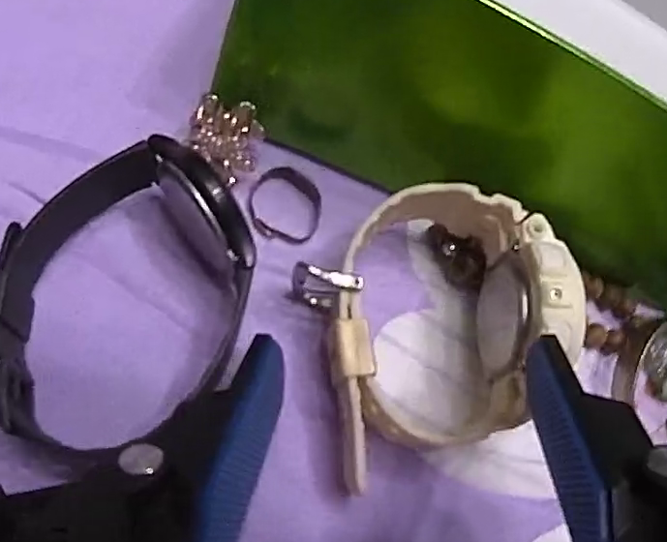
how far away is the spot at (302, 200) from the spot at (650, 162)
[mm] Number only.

95

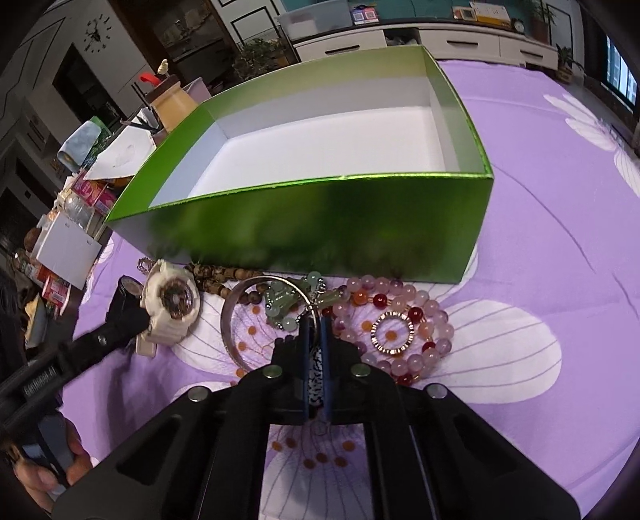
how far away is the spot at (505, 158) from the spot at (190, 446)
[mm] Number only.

249

